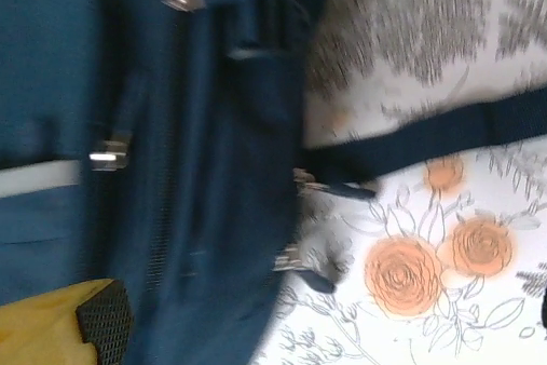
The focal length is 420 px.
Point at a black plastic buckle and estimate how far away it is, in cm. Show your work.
Position in the image: (269, 26)
Edges: (226, 27), (310, 22)
Span in pixels = sqrt((310 - 226)^2 + (27 - 22)^2) = 84 px
Physical span ≈ 3.8 cm
Distance = focal length * physical span / span in pixels = 420 * 3.8 / 84 = 19.0 cm
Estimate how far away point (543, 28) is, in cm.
20.5
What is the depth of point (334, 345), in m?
0.220
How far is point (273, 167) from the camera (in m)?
0.182
